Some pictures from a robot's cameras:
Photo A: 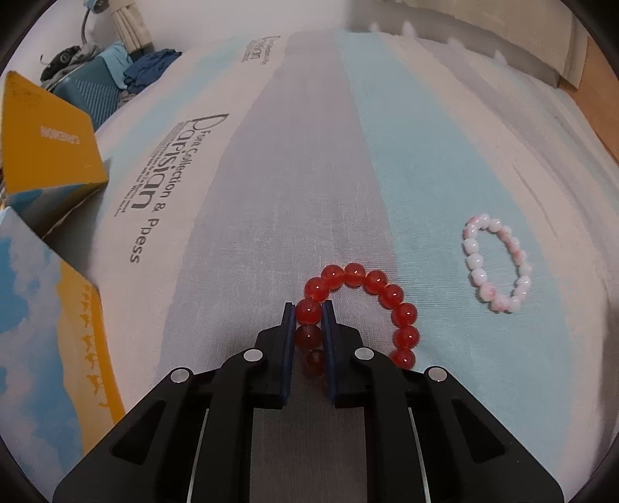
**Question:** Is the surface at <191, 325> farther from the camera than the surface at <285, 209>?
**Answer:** no

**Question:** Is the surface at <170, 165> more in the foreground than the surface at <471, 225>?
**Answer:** no

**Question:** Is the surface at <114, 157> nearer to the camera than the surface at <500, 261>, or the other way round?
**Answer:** the surface at <500, 261>

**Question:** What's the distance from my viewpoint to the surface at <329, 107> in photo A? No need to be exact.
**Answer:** 11 inches

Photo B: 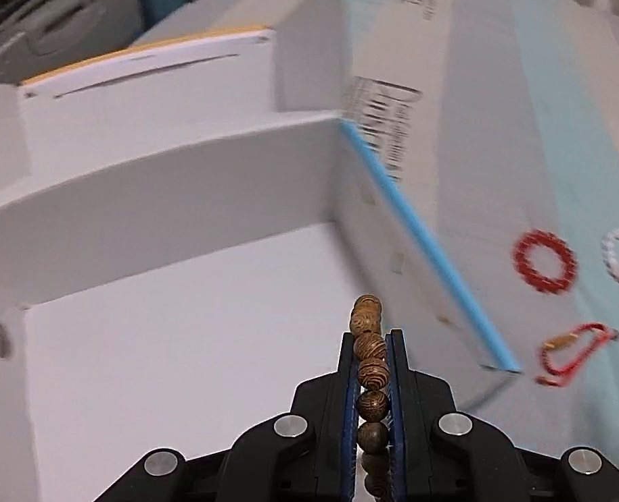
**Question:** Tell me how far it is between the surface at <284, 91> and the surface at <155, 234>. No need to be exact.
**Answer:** 10 inches

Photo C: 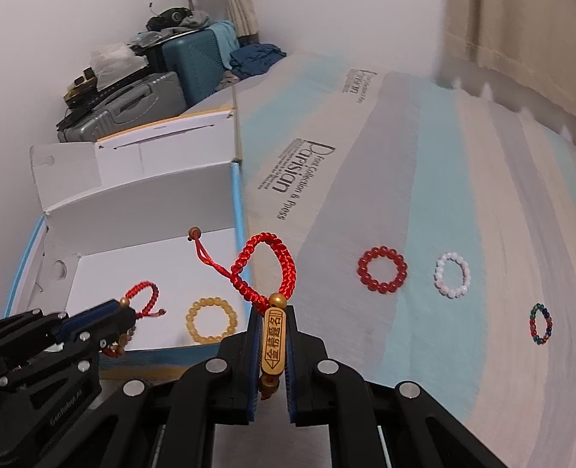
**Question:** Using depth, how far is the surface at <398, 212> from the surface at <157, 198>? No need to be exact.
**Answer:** 15 inches

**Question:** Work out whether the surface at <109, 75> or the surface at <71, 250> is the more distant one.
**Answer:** the surface at <109, 75>

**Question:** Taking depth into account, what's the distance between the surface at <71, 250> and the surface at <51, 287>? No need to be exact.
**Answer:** 4 inches

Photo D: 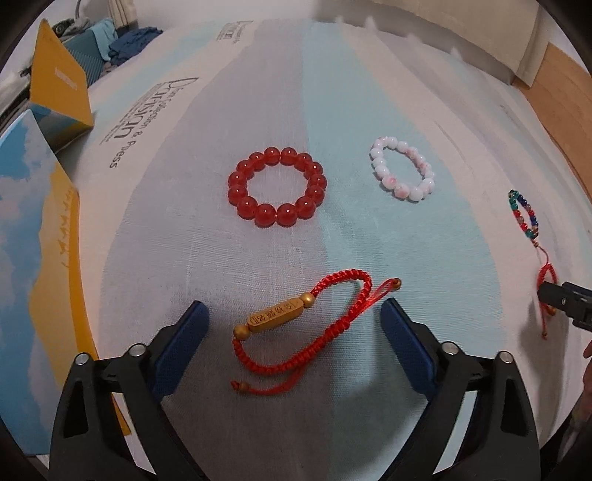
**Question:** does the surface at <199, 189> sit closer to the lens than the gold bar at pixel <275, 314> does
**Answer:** no

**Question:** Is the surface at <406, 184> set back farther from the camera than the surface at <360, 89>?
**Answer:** no

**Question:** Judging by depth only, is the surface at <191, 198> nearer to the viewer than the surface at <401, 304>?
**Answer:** no

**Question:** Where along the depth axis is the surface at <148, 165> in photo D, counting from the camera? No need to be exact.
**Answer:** 7 inches

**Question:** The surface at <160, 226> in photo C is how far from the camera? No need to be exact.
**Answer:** 15 inches

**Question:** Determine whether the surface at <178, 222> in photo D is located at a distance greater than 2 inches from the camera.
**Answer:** yes

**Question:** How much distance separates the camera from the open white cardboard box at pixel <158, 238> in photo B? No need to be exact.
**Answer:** 14 inches

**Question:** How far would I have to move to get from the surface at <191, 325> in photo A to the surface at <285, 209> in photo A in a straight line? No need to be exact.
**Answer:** 4 inches

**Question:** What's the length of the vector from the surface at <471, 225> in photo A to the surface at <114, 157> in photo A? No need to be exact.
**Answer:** 20 inches

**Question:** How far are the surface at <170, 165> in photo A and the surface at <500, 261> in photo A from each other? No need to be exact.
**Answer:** 13 inches

